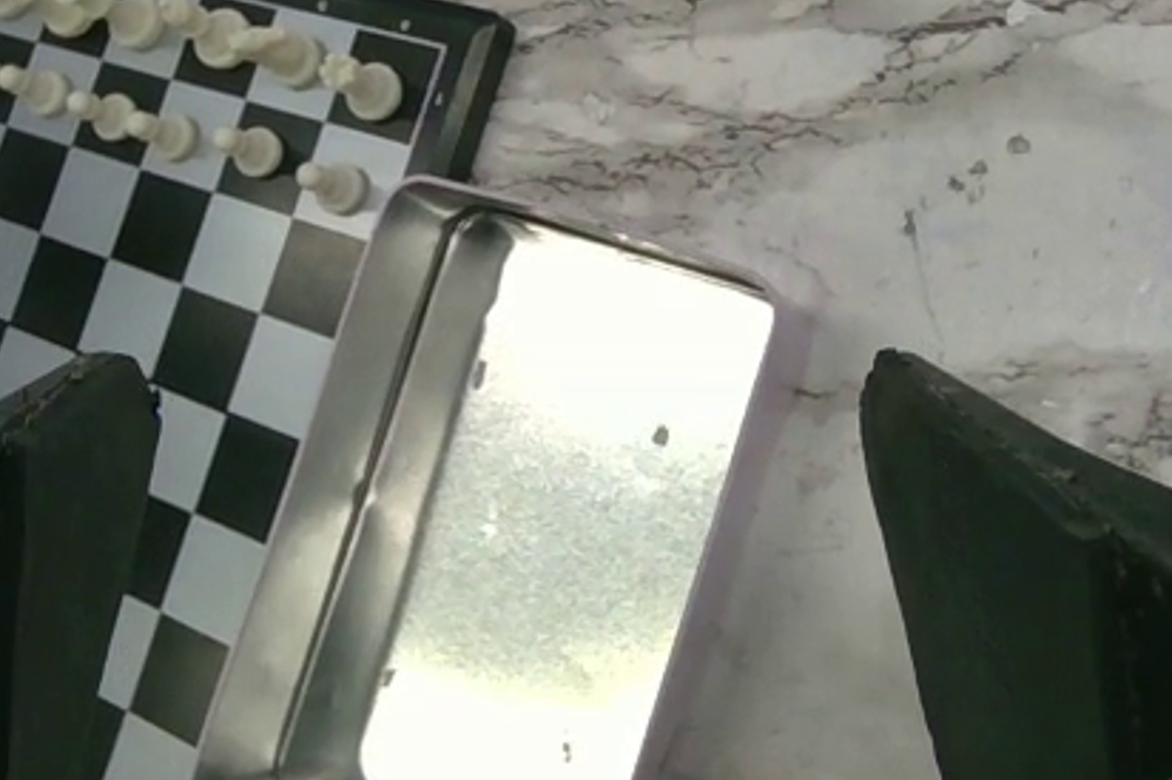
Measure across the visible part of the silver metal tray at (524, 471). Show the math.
True size ≈ 11.7 cm
Edge pixels: (283, 506), (682, 640)
Apparent size = √((682 − 283)² + (640 − 506)²) = 421 px
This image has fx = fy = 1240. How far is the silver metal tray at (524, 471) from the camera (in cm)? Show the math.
Depth = focal length × true size ÷ apparent size = 1240 × 11.7 ÷ 421 = 34.5 cm
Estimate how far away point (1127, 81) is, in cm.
32.3
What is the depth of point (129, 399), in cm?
14.3
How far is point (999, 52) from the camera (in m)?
0.336
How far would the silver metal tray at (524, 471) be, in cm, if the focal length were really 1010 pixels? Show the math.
Depth = focal length × true size ÷ apparent size = 1010 × 11.7 ÷ 421 = 28.1 cm
